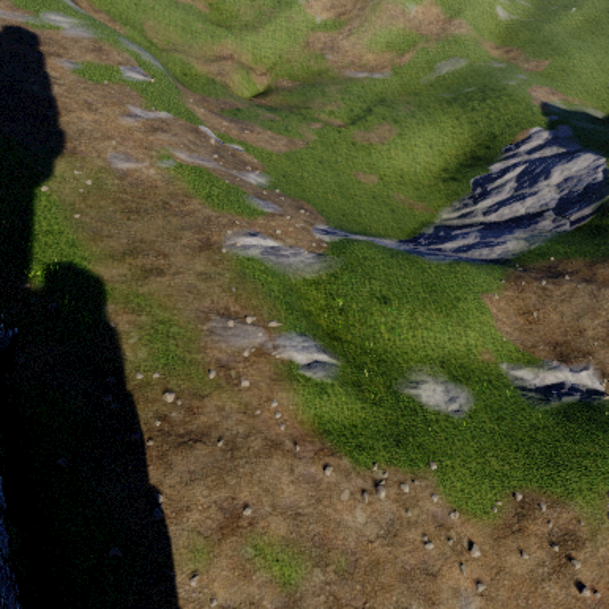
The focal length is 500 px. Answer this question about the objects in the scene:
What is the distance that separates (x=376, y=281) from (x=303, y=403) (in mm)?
8169

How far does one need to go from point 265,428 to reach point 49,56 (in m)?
26.4

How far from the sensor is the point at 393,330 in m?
21.3

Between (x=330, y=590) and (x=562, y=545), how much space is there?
7.20 m

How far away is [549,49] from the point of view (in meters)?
50.0

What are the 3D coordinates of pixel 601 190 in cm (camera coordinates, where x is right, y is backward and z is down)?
(1927, -3035, -741)

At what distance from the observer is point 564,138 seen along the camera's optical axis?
121ft

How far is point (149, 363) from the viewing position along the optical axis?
55.2 feet

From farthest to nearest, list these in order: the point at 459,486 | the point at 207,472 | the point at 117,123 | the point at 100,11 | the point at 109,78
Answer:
the point at 100,11
the point at 109,78
the point at 117,123
the point at 459,486
the point at 207,472

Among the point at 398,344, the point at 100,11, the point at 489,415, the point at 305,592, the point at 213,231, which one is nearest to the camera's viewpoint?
the point at 305,592

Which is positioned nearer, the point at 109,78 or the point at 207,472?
the point at 207,472

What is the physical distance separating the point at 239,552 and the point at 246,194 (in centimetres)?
1790

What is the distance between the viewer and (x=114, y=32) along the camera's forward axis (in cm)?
3453

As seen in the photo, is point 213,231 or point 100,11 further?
point 100,11

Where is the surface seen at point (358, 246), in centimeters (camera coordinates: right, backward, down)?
(285, -2539, -300)

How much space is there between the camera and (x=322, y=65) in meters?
48.9

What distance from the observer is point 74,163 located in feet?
78.5

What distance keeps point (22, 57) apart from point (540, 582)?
112ft

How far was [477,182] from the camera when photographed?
3720cm

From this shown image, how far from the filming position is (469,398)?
1908cm

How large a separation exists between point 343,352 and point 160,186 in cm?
1218

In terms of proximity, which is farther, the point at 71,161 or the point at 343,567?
the point at 71,161

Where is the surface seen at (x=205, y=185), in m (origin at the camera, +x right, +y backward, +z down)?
(-4.91, -25.85, -6.15)
